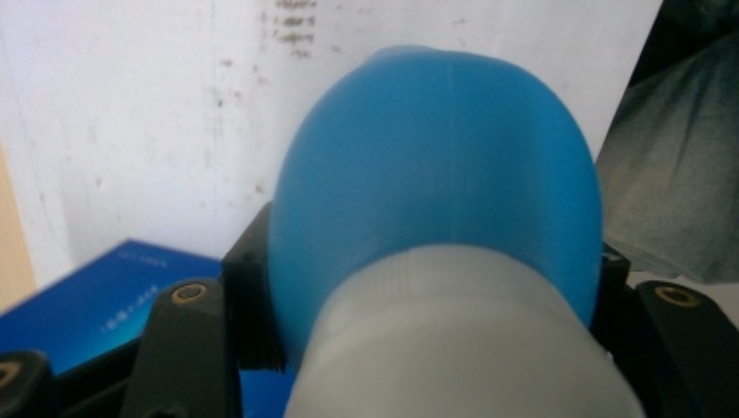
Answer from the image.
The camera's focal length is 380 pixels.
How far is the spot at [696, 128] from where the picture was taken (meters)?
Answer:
Roughly 0.375 m from the viewpoint.
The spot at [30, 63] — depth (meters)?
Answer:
Approximately 0.309 m.
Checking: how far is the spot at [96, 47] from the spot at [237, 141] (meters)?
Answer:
My estimate is 0.130 m.
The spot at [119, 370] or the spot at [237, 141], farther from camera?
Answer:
The spot at [237, 141] is further.
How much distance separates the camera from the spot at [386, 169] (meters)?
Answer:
Somewhere near 0.080 m.
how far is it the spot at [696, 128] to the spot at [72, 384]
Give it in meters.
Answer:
Approximately 0.502 m.
